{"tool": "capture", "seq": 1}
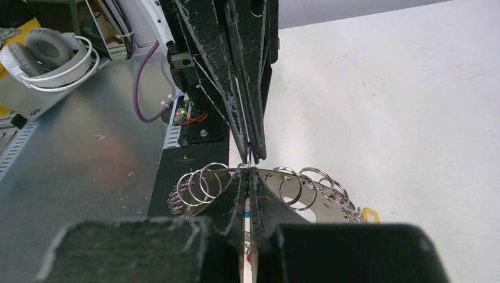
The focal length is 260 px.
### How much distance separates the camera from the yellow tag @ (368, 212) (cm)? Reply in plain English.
It's about 33.5 cm away.

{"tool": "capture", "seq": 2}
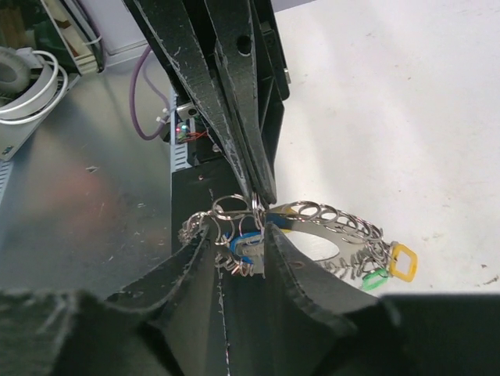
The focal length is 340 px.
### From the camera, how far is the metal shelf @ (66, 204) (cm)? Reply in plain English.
I'd estimate 55.7 cm.

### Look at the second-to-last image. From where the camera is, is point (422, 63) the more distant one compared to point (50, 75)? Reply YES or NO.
NO

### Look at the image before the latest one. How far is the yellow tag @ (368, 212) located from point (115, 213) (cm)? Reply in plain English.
roughly 37.9 cm

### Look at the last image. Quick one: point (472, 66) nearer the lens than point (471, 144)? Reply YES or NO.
NO

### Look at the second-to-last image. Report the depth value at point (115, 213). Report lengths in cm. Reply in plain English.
40.4 cm, roughly.

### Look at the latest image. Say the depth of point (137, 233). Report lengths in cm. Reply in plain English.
About 49.3 cm from the camera.

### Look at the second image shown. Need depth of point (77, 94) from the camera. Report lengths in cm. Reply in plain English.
72.5 cm, roughly.

